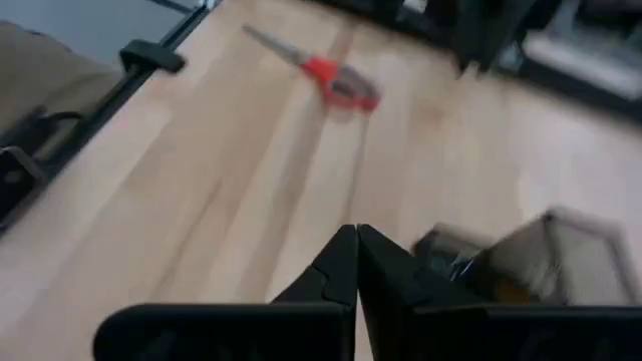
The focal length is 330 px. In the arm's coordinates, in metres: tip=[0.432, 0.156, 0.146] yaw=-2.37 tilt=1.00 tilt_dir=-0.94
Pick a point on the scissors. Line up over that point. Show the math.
Scissors: pixel (351, 93)
Spot straight below the gripper: (289, 330)
Gap right in the image ≈ 0.052 m
Gap up in the image ≈ 0.247 m
Image right, in the arm's axes = (cos(yaw), sin(yaw)) = (cos(-2.37), sin(-2.37)) = (-0.717, -0.697)
Image up, in the arm's axes = (-sin(yaw), cos(yaw)) = (0.697, -0.717)
Move = gap right · image right + gap up · image up = 0.052 · (-0.717, -0.697) + 0.247 · (0.697, -0.717) = (0.135, -0.213) m
Goal = tip + move = (0.432, 0.156) + (0.135, -0.213) = (0.567, -0.057) m
Distance to move = √(0.135² + (-0.213)²) = 0.252 m
Lined up before the move (within 0.02 m)? 0.252 ≥ 0.02, so no
